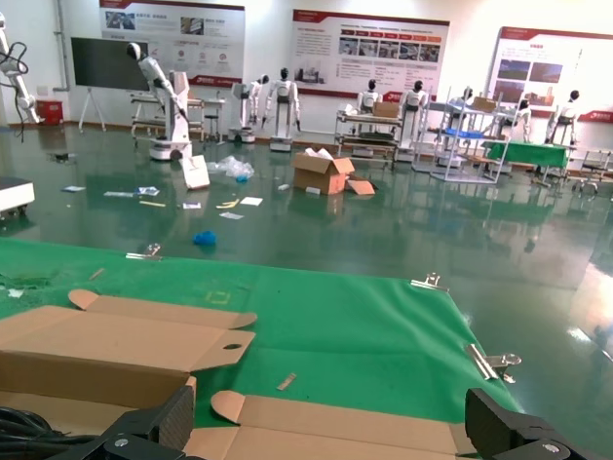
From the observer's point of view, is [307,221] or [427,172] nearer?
[307,221]

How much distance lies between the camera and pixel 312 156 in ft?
14.041

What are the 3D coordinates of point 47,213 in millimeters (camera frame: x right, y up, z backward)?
(-2102, 130, -3068)

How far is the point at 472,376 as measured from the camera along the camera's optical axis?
522mm

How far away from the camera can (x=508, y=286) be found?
2.570 m

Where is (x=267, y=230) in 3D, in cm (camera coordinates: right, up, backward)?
(-32.5, -0.5, -319.5)

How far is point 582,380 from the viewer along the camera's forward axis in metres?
1.681

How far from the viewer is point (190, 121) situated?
5954 millimetres

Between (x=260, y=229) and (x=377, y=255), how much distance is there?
0.988 m

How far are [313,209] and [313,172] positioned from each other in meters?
0.655

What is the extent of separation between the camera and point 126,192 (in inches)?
148.70

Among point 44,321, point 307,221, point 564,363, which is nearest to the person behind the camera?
point 44,321

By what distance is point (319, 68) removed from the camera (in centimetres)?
623.6

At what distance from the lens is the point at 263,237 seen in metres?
3.050

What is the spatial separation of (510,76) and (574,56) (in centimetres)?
89.5

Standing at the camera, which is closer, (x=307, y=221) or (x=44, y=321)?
(x=44, y=321)

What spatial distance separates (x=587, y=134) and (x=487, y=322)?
5.451 m

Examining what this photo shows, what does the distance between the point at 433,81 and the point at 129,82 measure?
16.269ft

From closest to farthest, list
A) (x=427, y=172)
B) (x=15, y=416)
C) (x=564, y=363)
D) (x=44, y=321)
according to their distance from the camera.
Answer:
1. (x=15, y=416)
2. (x=44, y=321)
3. (x=564, y=363)
4. (x=427, y=172)

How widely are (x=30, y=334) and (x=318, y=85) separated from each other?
6.408m

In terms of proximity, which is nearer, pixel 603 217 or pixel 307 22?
pixel 603 217

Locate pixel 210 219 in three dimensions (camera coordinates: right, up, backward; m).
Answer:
(-0.837, 0.088, -3.318)

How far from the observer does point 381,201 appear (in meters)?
4.340
